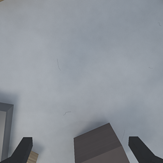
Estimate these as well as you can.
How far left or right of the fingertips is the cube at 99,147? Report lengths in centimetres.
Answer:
Should be 2.4 centimetres to the right.
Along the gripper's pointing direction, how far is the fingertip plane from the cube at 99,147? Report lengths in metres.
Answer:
Something like 0.028 metres.
